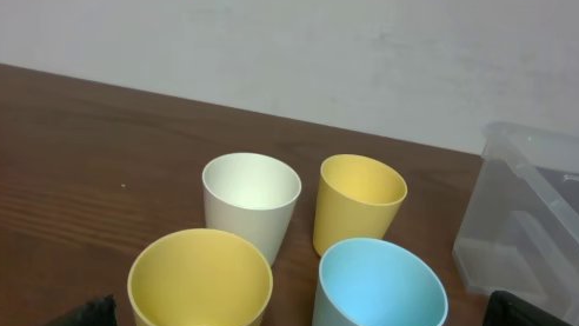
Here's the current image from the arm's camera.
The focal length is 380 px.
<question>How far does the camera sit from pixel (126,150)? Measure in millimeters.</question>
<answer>About 459 millimeters</answer>
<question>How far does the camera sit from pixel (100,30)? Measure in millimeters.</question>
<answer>About 568 millimeters</answer>
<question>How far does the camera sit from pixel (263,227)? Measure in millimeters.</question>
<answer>About 279 millimeters</answer>
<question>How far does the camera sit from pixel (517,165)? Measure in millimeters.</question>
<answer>About 272 millimeters</answer>
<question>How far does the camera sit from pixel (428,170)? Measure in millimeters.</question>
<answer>About 538 millimeters</answer>
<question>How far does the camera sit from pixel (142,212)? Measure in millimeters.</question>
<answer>About 368 millimeters</answer>
